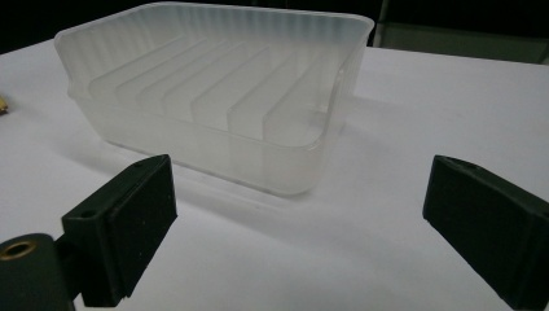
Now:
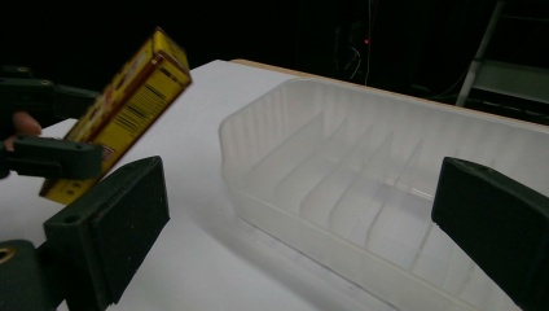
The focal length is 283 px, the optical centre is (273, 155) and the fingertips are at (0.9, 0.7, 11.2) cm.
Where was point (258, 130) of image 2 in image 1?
[113, 53]
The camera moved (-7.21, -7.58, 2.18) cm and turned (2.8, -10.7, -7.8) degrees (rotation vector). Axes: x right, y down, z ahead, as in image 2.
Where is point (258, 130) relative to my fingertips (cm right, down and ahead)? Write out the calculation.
Same point in image 1: (113, 53)
Lens distortion: small
Corrected for the turn = (113, 53) rotated by (-2.8, 10.7, 7.8) degrees = (191, 60)
Shift in y = 60 - 130 = -70 px
Pixels from centre = 60 - 155 = -95 px
Depth = (focal length * move down - pixels from centre * move ahead) / shift = (283 * (-7.58) - (-95) * 2.18) / (-70) = (-2145.14 - (-207.1)) / (-70) = -1938.04 / (-70) = 27.7 cm
Right of the camera = (x - centre x) * depth / focal length = (258 - 273) * 27.7 / 283 = -1.5 cm
Down from the camera = (y - centre y) * depth / focal length = (130 - 155) * 27.7 / 283 = -2.4 cm
From the fingertips = (right, down, depth) - fingertips = (-1.5, -2.4, 27.7) - (0.9, 0.7, 11.2) = (-2.4, -3.1, 16.5) cm
Between the fingers? no
